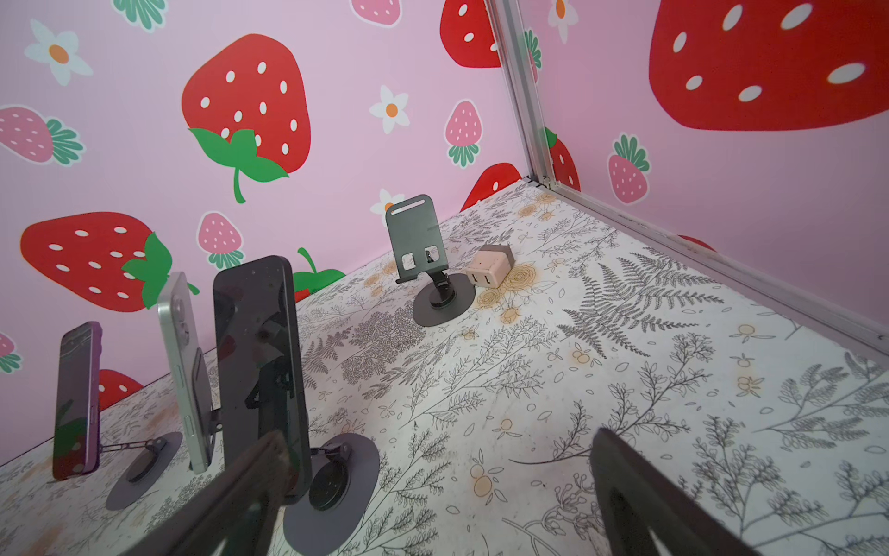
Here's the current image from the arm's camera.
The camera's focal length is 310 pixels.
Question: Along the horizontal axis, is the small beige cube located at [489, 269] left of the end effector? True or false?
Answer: false

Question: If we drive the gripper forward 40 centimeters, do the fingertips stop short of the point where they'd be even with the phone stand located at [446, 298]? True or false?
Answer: false

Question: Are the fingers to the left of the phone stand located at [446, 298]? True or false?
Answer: true

